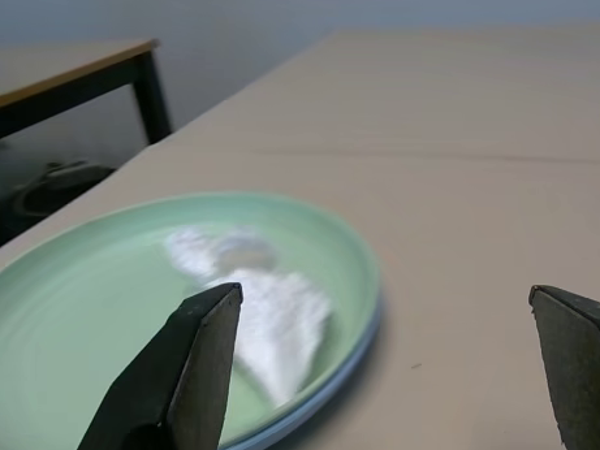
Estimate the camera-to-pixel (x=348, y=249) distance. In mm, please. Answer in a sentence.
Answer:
From where the picture was taken, pixel (x=348, y=249) is about 253 mm away.
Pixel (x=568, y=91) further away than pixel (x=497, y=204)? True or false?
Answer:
true
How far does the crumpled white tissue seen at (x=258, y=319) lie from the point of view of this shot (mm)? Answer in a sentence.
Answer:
The depth of the crumpled white tissue seen at (x=258, y=319) is 196 mm.
